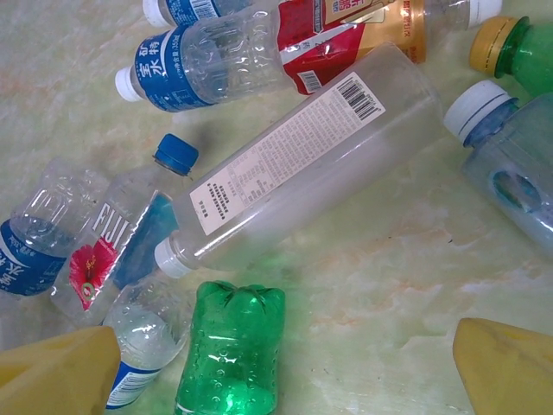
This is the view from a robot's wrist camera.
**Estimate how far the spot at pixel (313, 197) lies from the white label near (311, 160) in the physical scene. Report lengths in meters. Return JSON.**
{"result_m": 0.024}

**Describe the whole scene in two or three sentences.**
Several plastic drink containers, mostly clear with a couple of green ones, lie scattered on a pale, marbled surface. Some carry blue, red or white labels, and their caps come in white, blue and yellow. Two yellow gripper fingers reach in from the lower corners.

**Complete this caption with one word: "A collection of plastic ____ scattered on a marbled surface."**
Bottles

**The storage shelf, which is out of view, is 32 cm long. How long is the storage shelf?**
The storage shelf is 32 cm long.

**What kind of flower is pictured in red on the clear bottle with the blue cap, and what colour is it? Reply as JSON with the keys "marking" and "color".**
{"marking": "flower", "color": "red"}

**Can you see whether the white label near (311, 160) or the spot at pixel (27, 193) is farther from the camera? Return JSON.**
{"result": "spot at pixel (27, 193)"}

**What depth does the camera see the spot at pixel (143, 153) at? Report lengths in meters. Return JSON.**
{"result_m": 0.329}

